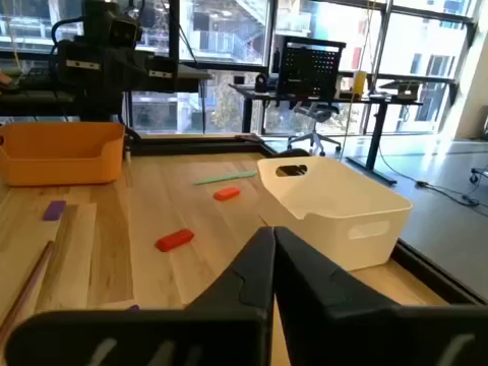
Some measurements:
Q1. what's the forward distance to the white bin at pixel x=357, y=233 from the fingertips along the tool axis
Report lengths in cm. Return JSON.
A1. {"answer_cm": 22.6}

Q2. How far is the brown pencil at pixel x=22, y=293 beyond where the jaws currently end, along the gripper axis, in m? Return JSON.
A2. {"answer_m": 0.162}

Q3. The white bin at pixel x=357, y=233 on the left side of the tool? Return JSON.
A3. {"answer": false}

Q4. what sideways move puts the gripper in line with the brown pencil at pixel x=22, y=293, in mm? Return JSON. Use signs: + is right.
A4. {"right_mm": -225}

